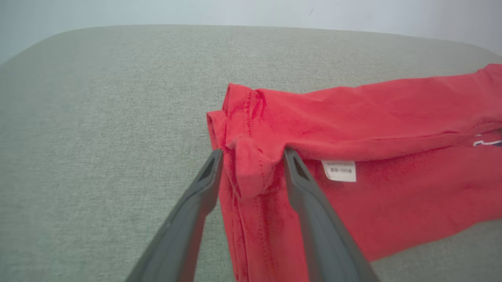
To be in the horizontal centre of the wrist-camera image, the white label would need to be nudged to the left.
To reach the horizontal middle of the picture, the garment at <412, 200> must slide left.
